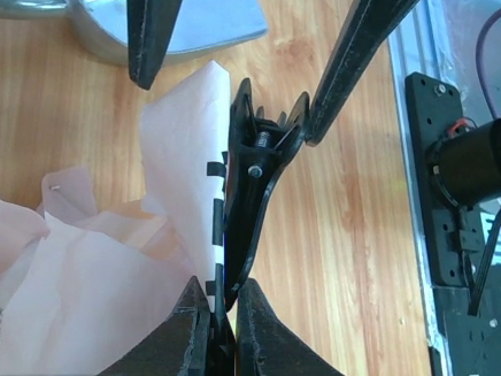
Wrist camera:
What's the distance from my viewpoint to the grey metal scoop in centimetres? Leave out the unit.

32.7

teleop check: sideways distance from claw to the grey metal scoop in centimetres?

left: 0.4

